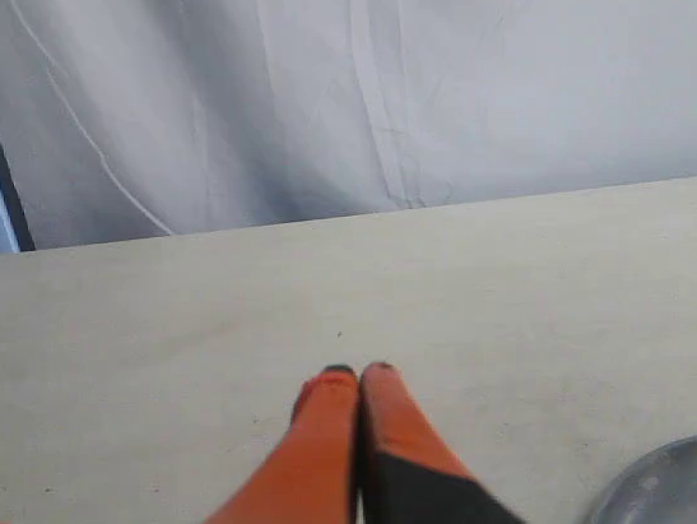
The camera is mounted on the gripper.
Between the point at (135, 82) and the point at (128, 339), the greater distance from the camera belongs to the point at (135, 82).
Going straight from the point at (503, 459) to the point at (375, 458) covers 31 cm.
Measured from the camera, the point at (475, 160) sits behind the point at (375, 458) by 65 cm.
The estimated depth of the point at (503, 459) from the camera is 37 cm.
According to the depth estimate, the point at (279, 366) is 46 cm from the camera.
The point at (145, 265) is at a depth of 61 cm.
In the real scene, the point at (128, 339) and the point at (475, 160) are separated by 44 cm, point to point.
